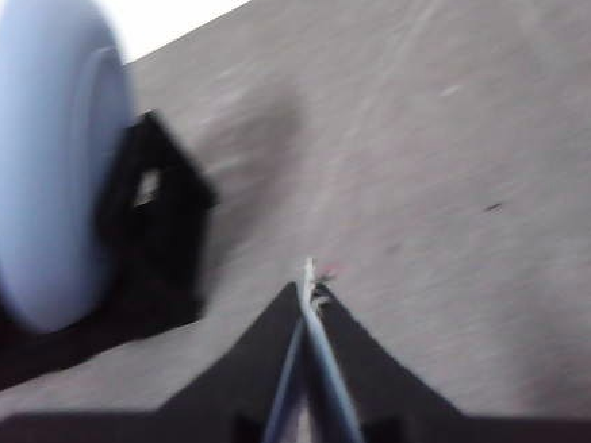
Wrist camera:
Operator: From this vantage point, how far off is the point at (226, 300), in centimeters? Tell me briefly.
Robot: From the lens, the point at (226, 300) is about 34.4 cm away.
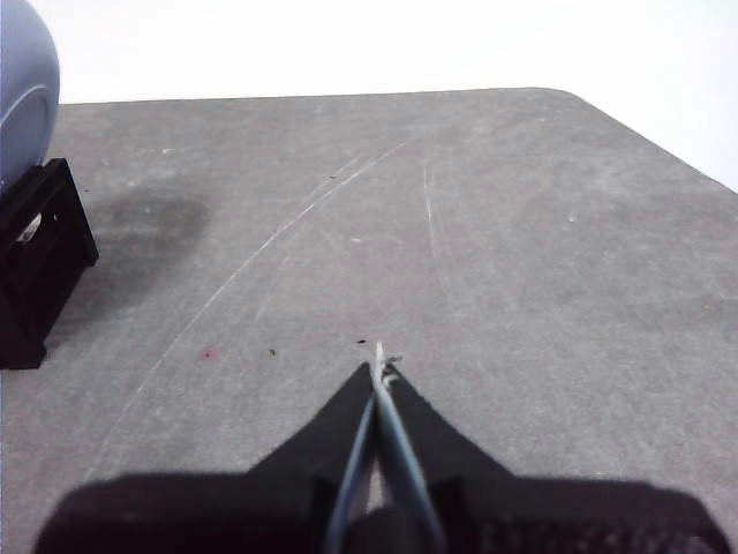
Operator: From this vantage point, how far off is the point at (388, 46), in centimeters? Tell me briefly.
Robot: From the lens, the point at (388, 46) is about 70.9 cm away.
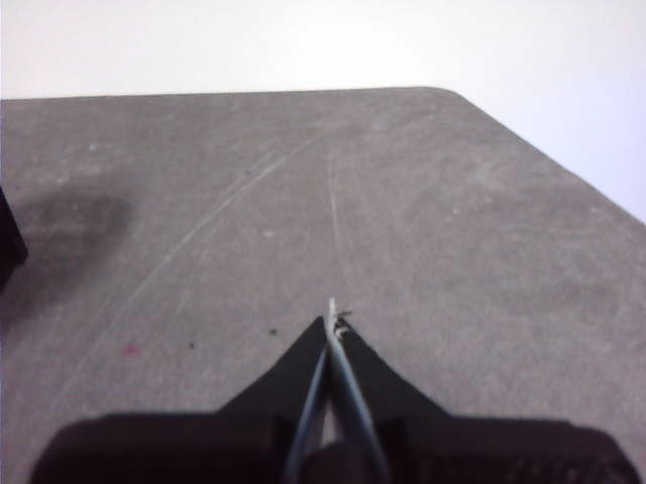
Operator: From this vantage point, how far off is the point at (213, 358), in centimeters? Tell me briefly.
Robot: From the lens, the point at (213, 358) is about 28.7 cm away.
